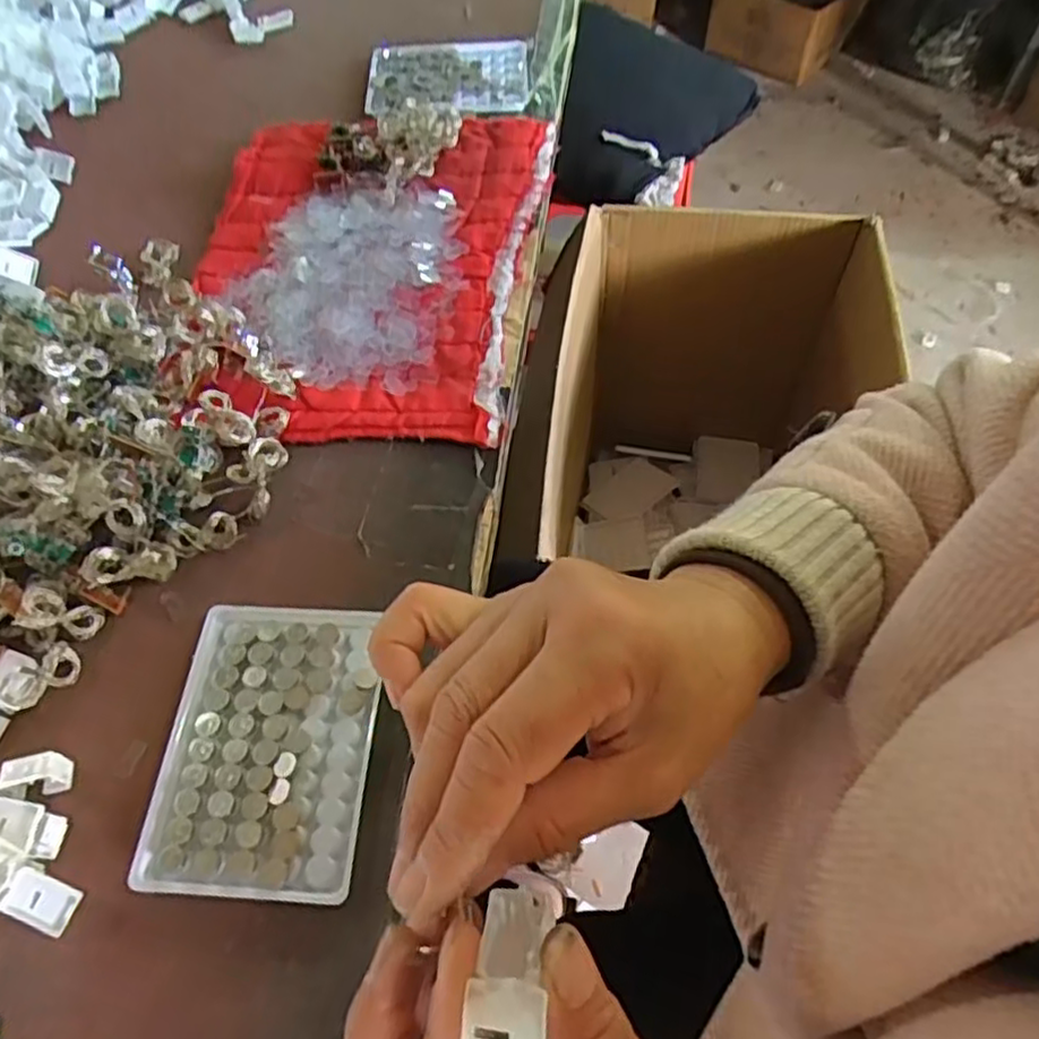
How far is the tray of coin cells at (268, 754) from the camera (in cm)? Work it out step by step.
Endpoints: (257, 607), (257, 902)
True span ≈ 13.6 cm
Span in pixels = 902 - 607 = 295 px
Focal length ≈ 750 px
Distance = focal length × true span / span in pixels = 750 × 13.6 / 295 = 34.6 cm
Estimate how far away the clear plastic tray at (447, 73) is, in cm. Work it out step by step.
Endpoints: (367, 81), (529, 77)
True span ≈ 13.4 cm
Span in pixels = √((529 - 367)² + (81 - 77)²) = 162 px
Distance = focal length × true span / span in pixels = 750 × 13.4 / 162 = 62.0 cm
